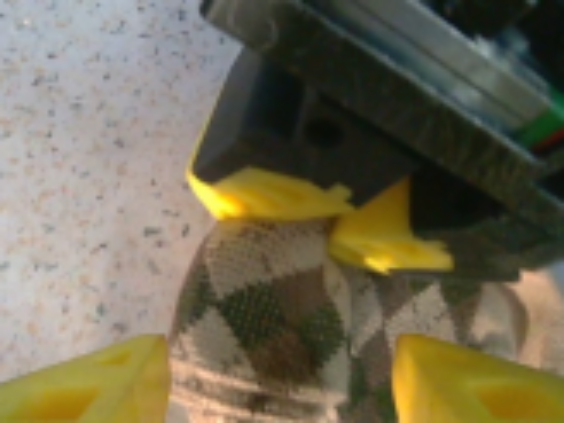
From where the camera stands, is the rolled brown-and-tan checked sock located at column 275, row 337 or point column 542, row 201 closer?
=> point column 542, row 201
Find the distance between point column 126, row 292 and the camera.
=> 0.135m
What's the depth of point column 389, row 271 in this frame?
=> 0.114m
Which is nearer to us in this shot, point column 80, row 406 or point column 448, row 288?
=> point column 80, row 406
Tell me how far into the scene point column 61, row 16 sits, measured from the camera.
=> 0.157m
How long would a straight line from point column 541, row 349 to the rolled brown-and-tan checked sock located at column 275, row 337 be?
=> 0.110m
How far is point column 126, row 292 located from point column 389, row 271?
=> 0.076m
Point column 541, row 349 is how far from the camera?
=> 0.159m
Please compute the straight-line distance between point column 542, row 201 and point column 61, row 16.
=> 0.162m
